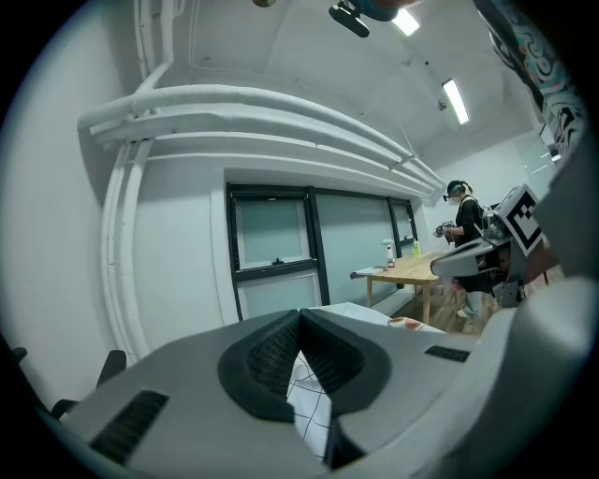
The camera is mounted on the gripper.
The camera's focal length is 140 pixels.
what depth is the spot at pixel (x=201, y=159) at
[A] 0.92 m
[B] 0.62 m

A

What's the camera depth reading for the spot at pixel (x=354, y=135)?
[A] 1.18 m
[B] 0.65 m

A

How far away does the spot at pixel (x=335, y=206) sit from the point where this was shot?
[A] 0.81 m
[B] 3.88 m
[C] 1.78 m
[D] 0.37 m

C

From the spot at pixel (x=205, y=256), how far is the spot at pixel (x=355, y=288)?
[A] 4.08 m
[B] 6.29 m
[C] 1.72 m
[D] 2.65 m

C

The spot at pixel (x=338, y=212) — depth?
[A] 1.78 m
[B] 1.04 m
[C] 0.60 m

A

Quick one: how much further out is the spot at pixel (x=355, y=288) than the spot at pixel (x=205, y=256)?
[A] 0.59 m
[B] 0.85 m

B

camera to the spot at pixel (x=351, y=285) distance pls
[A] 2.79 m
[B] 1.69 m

B

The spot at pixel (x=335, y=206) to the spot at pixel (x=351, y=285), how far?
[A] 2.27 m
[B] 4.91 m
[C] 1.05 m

C

